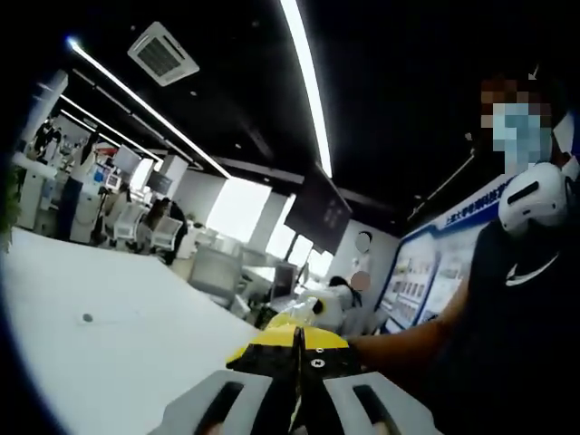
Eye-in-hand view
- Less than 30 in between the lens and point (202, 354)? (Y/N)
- Y
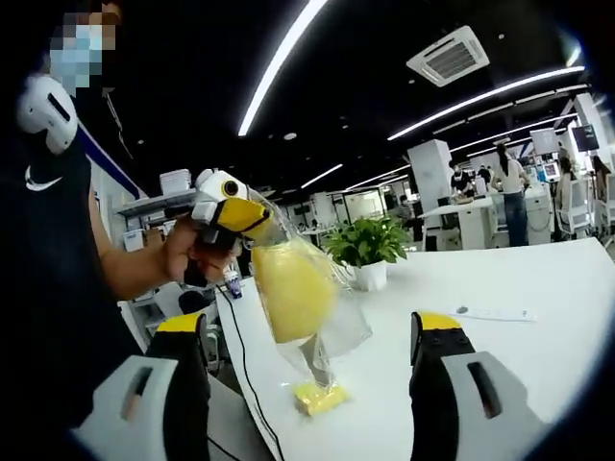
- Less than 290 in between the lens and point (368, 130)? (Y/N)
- Y
